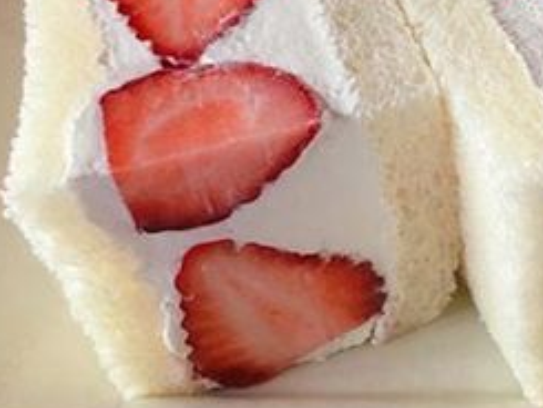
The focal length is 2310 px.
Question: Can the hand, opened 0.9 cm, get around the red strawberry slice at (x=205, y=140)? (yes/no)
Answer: No.

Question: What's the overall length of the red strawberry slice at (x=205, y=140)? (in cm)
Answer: ~2.8 cm.

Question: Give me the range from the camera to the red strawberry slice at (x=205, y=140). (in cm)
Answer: ~30.1 cm.

